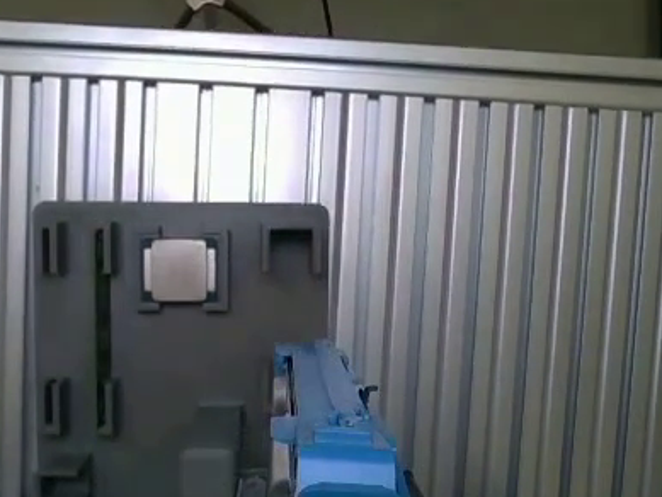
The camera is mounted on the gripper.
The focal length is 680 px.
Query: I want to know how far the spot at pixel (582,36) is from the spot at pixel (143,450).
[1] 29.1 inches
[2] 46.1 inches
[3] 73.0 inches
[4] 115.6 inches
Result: 2
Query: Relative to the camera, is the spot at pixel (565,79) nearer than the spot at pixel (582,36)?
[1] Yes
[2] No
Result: 1
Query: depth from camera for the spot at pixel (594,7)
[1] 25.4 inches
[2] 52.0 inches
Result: 2
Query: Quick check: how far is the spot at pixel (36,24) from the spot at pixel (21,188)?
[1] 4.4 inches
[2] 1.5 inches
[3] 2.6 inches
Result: 1
